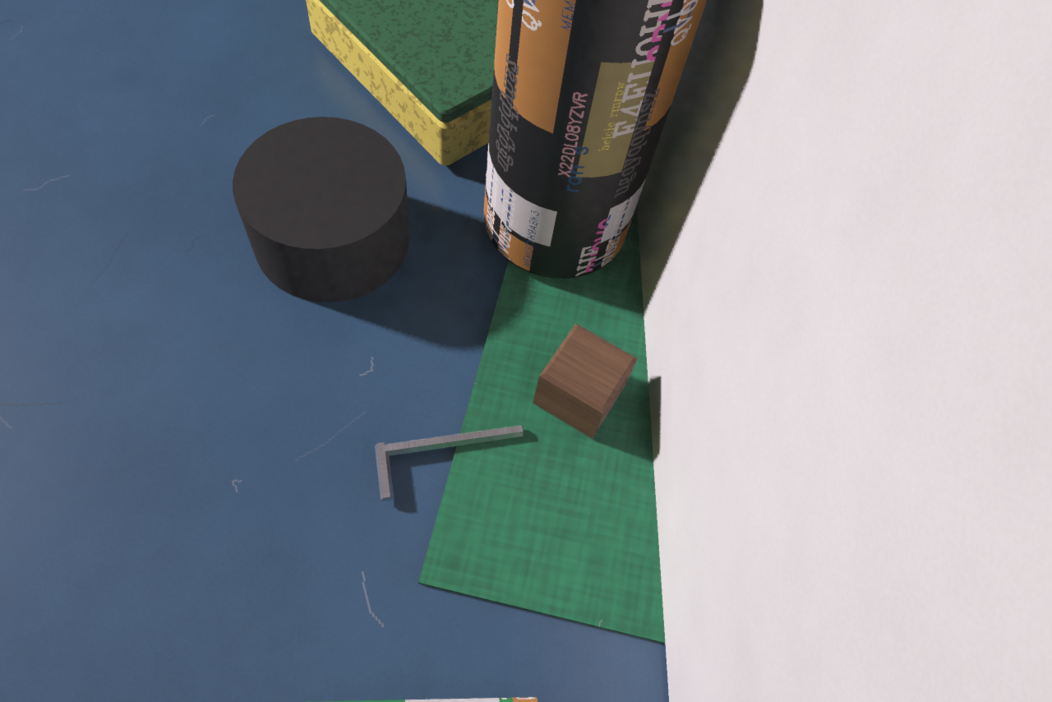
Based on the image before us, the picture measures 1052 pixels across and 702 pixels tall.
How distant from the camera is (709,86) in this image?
211mm

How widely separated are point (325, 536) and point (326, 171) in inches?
4.57

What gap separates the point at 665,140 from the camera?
0.847ft

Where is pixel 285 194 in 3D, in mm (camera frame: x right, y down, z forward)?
(-77, -50, 249)

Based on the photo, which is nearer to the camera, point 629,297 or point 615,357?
point 615,357

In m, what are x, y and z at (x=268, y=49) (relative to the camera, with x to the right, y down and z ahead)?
(-0.106, -0.124, 0.322)

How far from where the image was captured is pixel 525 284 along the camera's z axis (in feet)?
0.907

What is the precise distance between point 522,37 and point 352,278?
0.101m

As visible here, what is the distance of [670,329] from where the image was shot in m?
0.238

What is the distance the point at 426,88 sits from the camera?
0.277m

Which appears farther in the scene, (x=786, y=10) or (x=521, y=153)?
(x=521, y=153)

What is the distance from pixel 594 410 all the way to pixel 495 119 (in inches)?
3.61

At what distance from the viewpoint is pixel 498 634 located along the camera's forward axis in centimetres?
22.2

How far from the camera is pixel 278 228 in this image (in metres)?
0.242

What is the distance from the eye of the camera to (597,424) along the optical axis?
0.786 ft

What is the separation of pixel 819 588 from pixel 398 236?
7.01 inches

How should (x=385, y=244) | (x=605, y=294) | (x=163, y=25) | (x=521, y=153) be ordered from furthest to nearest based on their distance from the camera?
(x=163, y=25) > (x=605, y=294) > (x=385, y=244) > (x=521, y=153)
